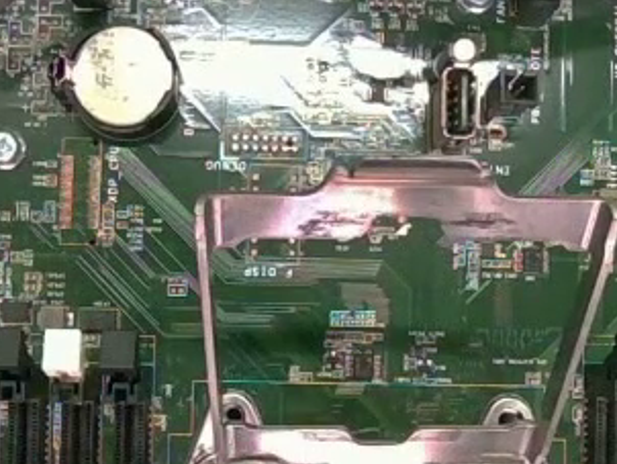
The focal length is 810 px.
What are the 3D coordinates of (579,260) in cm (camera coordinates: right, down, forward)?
(5.6, 0.6, 16.6)

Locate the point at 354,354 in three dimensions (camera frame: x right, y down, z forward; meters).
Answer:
(0.009, 0.025, 0.162)

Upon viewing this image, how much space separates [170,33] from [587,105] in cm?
8.7

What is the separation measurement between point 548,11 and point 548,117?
2.1 cm

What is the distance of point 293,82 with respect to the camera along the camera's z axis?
170mm

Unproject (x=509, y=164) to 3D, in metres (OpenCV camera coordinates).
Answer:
(0.042, -0.014, 0.169)

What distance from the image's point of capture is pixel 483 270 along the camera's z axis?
165 millimetres

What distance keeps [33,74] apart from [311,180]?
60 millimetres

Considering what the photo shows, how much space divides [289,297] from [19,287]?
54 mm

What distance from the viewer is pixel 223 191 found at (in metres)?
0.157

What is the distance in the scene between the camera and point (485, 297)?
6.48 inches

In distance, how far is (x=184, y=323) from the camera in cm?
16.2

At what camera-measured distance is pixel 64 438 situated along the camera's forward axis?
155mm

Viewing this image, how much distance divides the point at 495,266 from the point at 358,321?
0.100ft

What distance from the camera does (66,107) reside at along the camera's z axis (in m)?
0.166

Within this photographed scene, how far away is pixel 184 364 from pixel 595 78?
0.340 ft

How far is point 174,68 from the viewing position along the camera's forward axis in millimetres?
164

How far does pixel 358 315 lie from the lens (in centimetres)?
16.3
